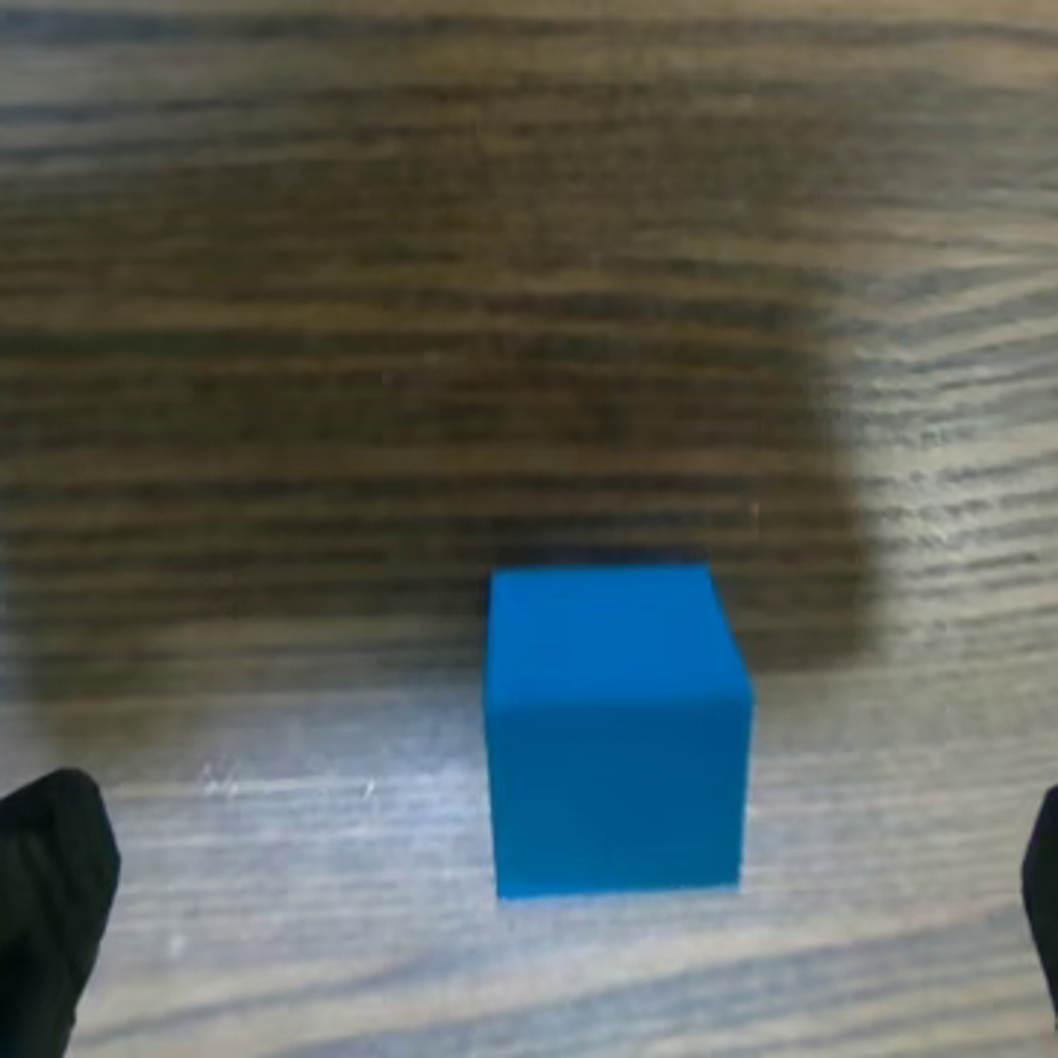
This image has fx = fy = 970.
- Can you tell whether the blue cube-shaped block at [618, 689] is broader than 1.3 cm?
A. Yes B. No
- A
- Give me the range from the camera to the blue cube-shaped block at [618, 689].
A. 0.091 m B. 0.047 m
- A
